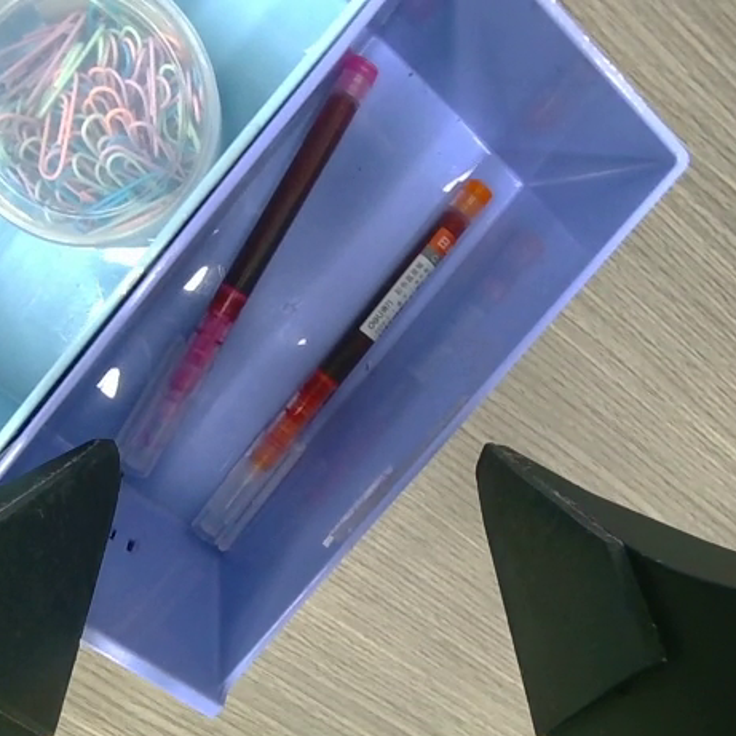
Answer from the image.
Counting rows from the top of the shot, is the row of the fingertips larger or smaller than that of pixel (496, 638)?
Smaller

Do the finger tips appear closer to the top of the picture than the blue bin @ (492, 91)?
No

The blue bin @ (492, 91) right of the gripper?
Yes

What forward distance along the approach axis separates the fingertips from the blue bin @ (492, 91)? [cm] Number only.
8.6

